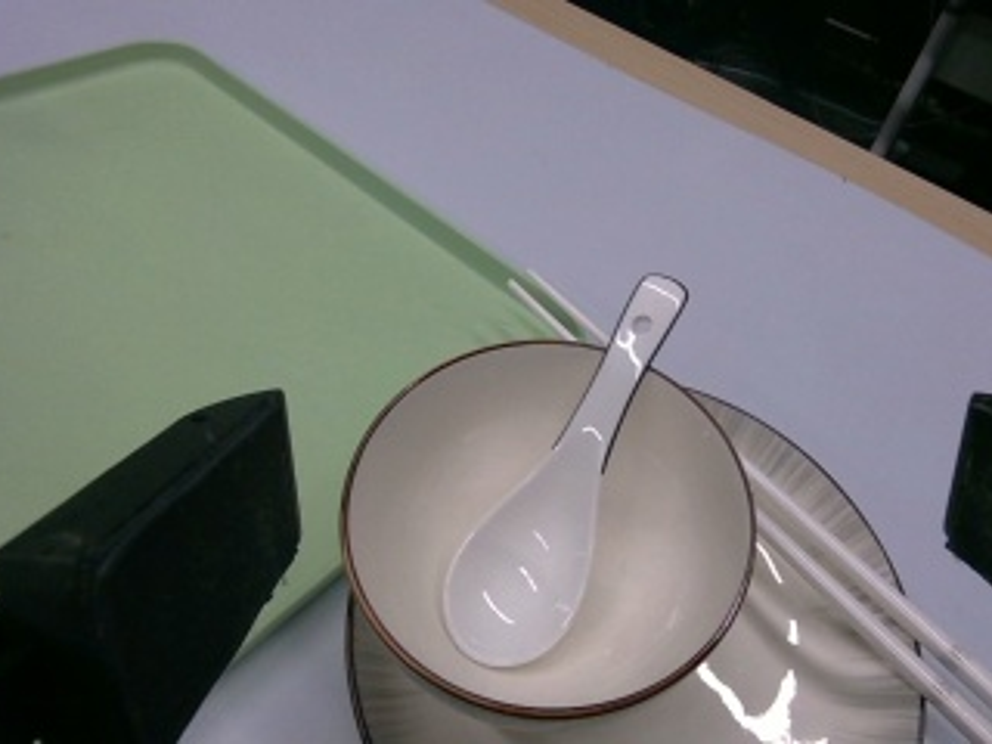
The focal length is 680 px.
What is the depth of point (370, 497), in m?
0.193
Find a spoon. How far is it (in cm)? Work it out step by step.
Pixel: (522, 565)
Endpoints: (477, 661), (667, 281)
Apparent size = sqrt((667 - 477)^2 + (661 - 281)^2) = 425 px
Physical size ≈ 13.5 cm
Depth = focal length * physical size / apparent size = 680 * 13.5 / 425 = 21.6 cm
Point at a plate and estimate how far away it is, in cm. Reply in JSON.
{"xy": [795, 683], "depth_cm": 22.4}
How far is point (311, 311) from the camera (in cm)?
31.2
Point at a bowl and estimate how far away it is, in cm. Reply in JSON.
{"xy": [466, 429], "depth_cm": 22.5}
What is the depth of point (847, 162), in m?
0.467
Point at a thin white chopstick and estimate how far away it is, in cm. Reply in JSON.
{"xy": [990, 689], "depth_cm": 21.0}
